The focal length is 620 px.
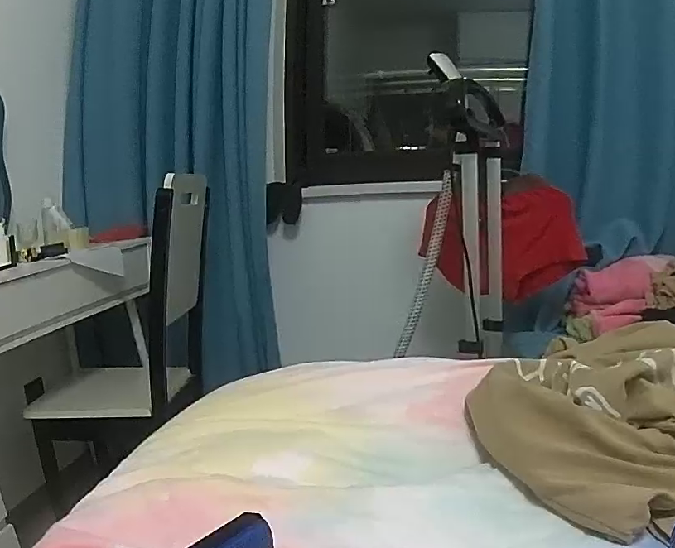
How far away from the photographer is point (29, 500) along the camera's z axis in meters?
1.70

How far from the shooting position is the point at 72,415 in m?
1.41

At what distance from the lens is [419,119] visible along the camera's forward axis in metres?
1.92

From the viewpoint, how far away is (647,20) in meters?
1.50

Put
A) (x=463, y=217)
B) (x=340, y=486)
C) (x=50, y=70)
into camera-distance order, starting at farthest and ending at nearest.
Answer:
1. (x=50, y=70)
2. (x=463, y=217)
3. (x=340, y=486)

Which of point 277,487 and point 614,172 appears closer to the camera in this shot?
point 277,487

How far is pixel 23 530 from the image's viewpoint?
1.58m

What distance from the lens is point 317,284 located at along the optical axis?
1.90m

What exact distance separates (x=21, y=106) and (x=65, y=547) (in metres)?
1.71

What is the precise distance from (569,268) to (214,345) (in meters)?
1.07

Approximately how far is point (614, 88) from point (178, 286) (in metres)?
1.24

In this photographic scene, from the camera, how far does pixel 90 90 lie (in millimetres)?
1921

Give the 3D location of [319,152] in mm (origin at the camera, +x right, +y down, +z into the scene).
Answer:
(-66, -382, 1949)

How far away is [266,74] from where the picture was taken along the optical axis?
5.944 ft

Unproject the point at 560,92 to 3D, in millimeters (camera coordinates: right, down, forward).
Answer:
(580, -513, 1579)

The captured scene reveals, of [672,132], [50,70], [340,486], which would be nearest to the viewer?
[340,486]

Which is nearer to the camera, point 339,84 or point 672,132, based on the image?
point 672,132

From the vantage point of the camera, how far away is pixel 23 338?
1.28 meters

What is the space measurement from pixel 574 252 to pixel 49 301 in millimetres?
1226

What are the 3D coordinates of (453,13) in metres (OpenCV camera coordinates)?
(0.328, -0.843, 1.856)

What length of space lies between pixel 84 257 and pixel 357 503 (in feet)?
4.20

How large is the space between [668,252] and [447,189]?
744mm
